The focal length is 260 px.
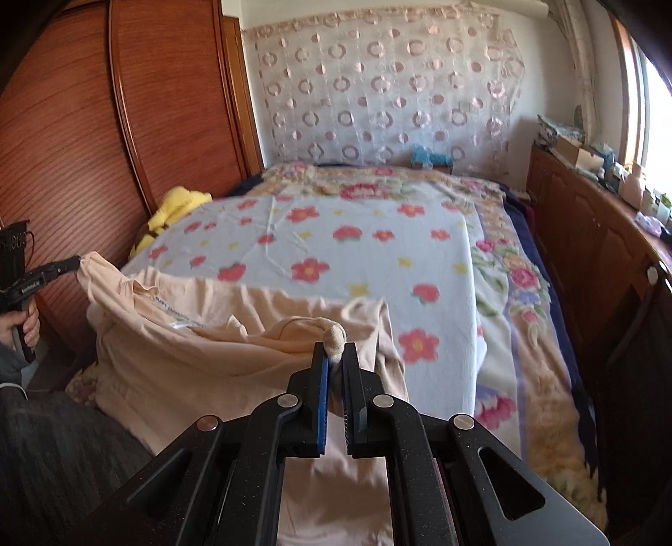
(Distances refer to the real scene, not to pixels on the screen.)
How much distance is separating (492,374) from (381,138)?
1.987m

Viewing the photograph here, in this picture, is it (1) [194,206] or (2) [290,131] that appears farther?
(2) [290,131]

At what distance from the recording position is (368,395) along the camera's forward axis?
7.8 centimetres

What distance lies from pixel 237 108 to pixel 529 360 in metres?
1.725

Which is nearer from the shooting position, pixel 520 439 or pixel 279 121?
pixel 520 439

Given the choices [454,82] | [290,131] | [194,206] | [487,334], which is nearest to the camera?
[487,334]

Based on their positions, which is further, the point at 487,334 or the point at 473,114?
the point at 473,114

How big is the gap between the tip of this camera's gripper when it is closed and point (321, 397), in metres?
0.054

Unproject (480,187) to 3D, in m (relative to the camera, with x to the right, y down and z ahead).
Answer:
(0.754, -0.507, 1.116)

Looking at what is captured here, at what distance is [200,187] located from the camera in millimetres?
1120

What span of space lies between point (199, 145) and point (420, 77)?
162.8 centimetres

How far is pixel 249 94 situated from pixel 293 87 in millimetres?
443

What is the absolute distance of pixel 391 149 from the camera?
1.885 meters

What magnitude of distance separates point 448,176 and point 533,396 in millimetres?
1230

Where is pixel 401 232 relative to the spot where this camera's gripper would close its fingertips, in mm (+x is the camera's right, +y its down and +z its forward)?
(94, -112, 222)

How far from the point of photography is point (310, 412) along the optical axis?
0.071 m

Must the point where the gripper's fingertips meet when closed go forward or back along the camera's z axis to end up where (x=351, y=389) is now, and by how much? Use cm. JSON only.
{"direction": "back", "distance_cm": 5.1}

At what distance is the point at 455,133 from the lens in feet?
5.254

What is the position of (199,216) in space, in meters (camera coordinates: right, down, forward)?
(-0.291, -0.151, 0.490)

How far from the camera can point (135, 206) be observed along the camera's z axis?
810 mm

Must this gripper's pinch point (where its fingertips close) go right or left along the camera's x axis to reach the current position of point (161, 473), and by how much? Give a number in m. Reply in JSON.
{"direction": "left", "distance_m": 0.042}

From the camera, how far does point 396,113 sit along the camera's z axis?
5.478 feet

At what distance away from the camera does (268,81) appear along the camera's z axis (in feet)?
5.642

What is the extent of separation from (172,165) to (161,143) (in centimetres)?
12.6

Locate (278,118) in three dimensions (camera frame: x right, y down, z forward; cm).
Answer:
(-51.2, -152.8, 196.6)

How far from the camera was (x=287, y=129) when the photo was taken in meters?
2.026

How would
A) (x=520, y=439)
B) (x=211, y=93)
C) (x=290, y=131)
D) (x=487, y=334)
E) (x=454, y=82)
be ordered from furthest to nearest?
1. (x=290, y=131)
2. (x=454, y=82)
3. (x=211, y=93)
4. (x=487, y=334)
5. (x=520, y=439)
